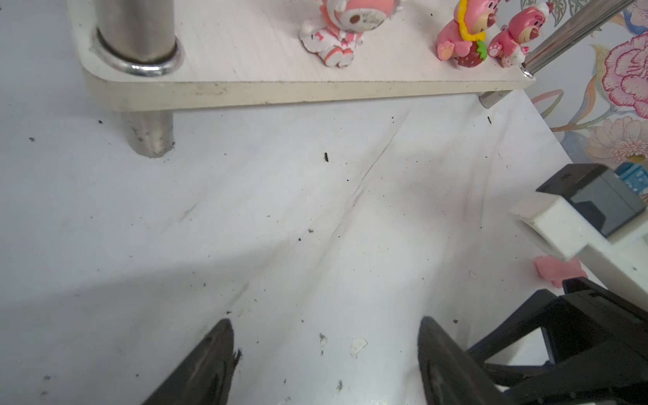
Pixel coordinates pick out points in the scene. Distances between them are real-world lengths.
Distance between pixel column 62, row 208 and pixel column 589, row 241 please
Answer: 265 millimeters
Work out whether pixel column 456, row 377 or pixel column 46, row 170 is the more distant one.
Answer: Pixel column 46, row 170
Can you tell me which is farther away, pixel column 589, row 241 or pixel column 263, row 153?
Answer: Pixel column 263, row 153
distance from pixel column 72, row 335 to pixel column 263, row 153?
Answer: 130 millimeters
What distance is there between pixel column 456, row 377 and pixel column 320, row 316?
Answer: 104 millimeters
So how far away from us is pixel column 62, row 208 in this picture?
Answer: 128 millimeters
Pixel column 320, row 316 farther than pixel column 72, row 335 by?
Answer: 50 millimeters
